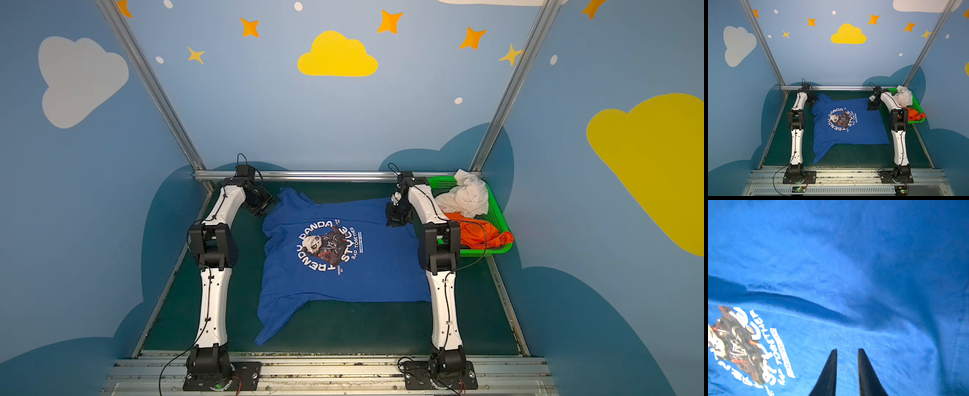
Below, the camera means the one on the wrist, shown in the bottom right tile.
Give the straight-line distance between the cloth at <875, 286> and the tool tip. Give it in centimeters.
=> ~6.6 centimeters
